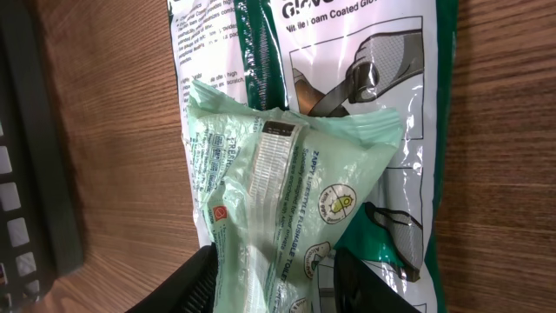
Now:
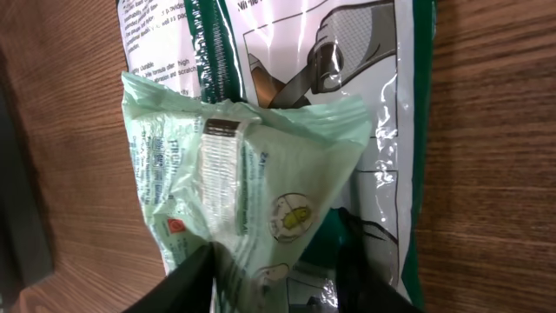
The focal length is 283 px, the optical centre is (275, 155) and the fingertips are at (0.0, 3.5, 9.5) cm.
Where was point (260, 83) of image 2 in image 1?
[302, 93]
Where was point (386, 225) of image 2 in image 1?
[412, 213]
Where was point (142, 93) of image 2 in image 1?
[204, 97]
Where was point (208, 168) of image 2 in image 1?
[262, 161]
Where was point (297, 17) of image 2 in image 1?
[338, 40]
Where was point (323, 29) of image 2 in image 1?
[362, 50]
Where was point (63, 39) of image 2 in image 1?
[112, 50]
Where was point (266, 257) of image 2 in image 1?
[313, 236]
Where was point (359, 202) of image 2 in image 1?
[388, 194]
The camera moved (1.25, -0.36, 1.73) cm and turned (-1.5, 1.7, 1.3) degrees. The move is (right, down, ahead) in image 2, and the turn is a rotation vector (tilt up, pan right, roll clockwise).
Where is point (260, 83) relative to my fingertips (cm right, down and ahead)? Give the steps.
Match in image 1: (302, 93)
Lens distortion: small
Without the rotation = (302, 93) rotated by (1.5, -1.7, -1.3) degrees = (292, 85)
Parallax in x = 292 - 260 = 32 px
Pixels from centre = 292 - 275 = 17 px
Depth = (focal length * move right - pixels from centre * move ahead) / parallax = (283 * 1.25 - 17 * 1.73) / 32 = (353.75 - 29.41) / 32 = 324.34 / 32 = 10.1 cm
Right of the camera = (x - centre x) * depth / focal length = (260 - 275) * 10.1 / 283 = -0.5 cm
Down from the camera = (y - centre y) * depth / focal length = (83 - 155) * 10.1 / 283 = -2.6 cm
From the fingertips = (right, down, depth) - fingertips = (-0.5, -2.6, 10.1) - (0.0, 3.5, 9.5) = (-0.5, -6.1, 0.6) cm
Between the fingers? no
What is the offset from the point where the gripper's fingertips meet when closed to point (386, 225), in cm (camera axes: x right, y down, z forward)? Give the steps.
Match in image 1: (412, 213)
Lens distortion: small
Without the rotation = (412, 213) rotated by (1.5, -1.7, -1.3) degrees = (402, 202)
Parallax in y = 202 - 225 = -23 px
Pixels from centre = 202 - 155 = 47 px
Depth = (focal length * move down - pixels from centre * move ahead) / parallax = (283 * (-0.36) - 47 * 1.73) / (-23) = (-101.88 - 81.31) / (-23) = -183.19 / (-23) = 8.0 cm
Right of the camera = (x - centre x) * depth / focal length = (386 - 275) * 8.0 / 283 = 3.1 cm
Down from the camera = (y - centre y) * depth / focal length = (225 - 155) * 8.0 / 283 = 2.0 cm
From the fingertips = (right, down, depth) - fingertips = (3.1, 2.0, 8.0) - (0.0, 3.5, 9.5) = (3.1, -1.5, -1.5) cm
Between the fingers? no
